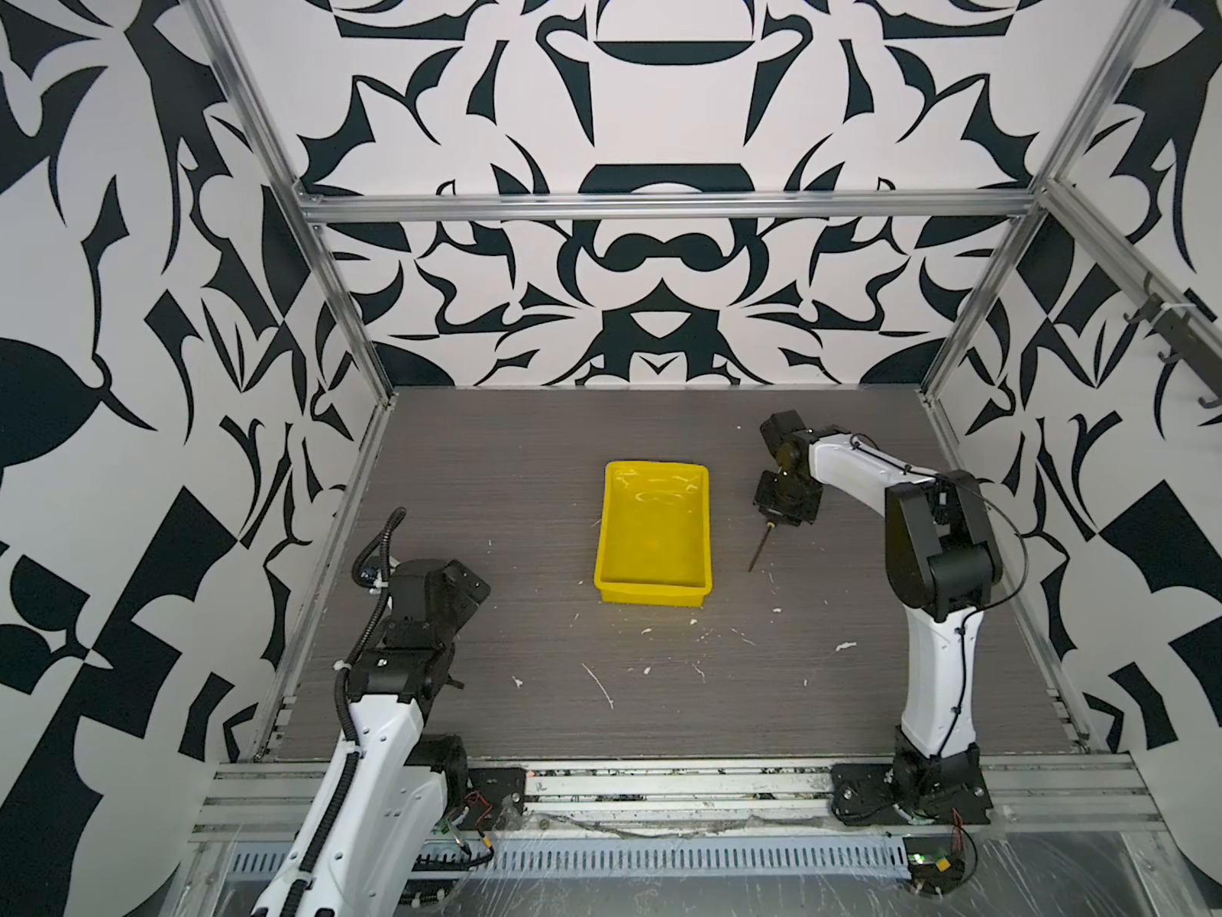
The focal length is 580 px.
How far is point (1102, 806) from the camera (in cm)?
76.3
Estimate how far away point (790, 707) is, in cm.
83.5
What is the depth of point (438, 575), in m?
0.650
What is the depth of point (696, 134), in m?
0.883
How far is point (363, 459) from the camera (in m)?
1.191
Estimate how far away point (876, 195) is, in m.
0.957
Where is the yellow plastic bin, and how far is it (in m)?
(652, 549), 0.992 m
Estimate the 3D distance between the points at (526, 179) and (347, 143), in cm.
27.3
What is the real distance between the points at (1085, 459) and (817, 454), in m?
0.445
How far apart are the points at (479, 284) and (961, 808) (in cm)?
110.2
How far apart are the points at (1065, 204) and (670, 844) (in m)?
1.057
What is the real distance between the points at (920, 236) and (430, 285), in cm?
89.3
